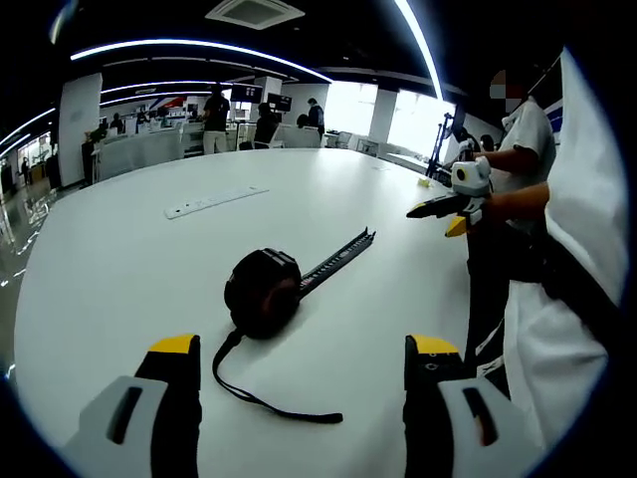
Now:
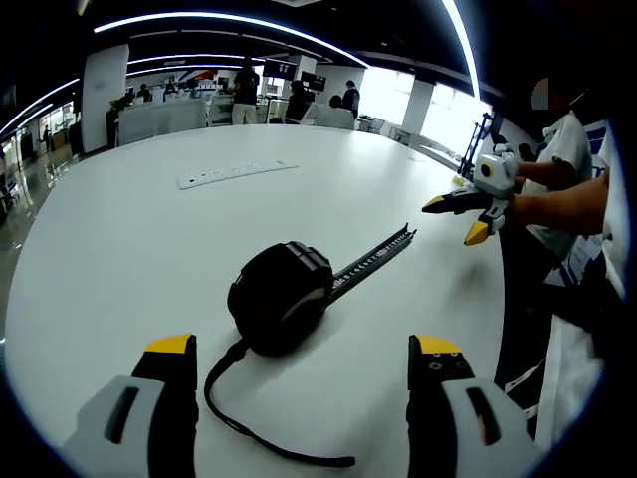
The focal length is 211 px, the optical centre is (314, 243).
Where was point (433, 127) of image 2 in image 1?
[399, 134]
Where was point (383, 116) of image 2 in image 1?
[350, 129]
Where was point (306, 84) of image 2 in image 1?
[272, 105]
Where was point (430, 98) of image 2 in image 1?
[394, 105]
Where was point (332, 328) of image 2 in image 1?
[307, 314]
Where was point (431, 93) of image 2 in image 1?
[395, 100]
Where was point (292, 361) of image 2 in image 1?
[277, 341]
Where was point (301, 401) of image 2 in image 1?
[288, 371]
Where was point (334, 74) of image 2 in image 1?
[300, 92]
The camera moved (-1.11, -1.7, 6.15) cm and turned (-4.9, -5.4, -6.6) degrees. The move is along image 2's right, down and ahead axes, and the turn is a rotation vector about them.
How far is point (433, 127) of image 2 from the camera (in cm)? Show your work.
Same point in image 1: (399, 134)
Lens distortion: too large to triangulate
Estimated depth: about 412.0 cm
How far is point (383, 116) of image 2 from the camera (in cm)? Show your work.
Same point in image 1: (350, 129)
Lens distortion: too large to triangulate
Estimated depth: about 487.4 cm
